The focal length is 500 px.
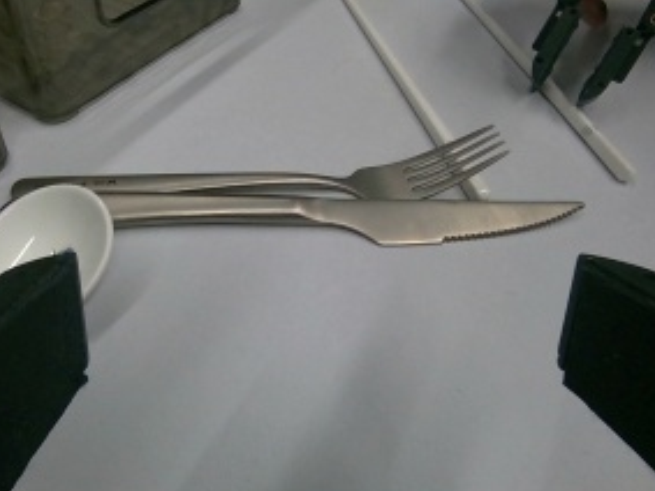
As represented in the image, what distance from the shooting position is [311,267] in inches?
7.26

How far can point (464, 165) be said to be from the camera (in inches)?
9.38

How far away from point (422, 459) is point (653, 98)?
0.902 feet

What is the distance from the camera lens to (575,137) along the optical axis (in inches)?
10.66

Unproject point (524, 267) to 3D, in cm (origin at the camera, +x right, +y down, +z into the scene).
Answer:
(7.6, 0.9, 20.5)

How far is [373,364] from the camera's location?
165 millimetres

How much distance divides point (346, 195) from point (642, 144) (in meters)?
0.172

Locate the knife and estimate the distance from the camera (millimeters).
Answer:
(436, 216), 211 millimeters

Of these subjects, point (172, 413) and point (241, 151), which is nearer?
point (172, 413)

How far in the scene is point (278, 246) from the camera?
0.188 meters

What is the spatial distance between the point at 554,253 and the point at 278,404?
131 mm

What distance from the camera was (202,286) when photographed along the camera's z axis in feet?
0.559

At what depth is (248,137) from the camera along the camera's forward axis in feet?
0.731

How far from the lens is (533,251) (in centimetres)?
21.2

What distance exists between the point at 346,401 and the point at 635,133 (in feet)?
0.759

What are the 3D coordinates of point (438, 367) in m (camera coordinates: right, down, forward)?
(0.036, 0.040, 0.170)

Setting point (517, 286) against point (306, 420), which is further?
point (517, 286)

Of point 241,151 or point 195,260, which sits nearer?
point 195,260
